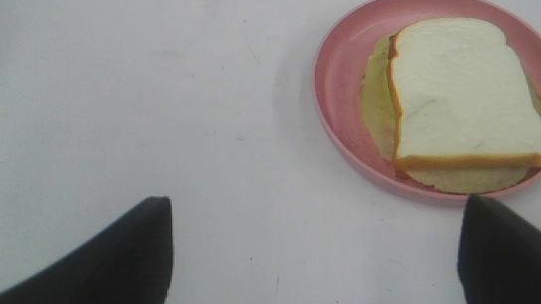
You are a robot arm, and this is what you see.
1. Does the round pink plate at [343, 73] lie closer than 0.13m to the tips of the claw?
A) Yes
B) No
B) No
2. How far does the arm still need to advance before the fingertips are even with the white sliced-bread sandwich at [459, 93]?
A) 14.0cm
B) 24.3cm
B) 24.3cm
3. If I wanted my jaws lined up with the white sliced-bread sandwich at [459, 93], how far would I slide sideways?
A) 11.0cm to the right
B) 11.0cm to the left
A) 11.0cm to the right
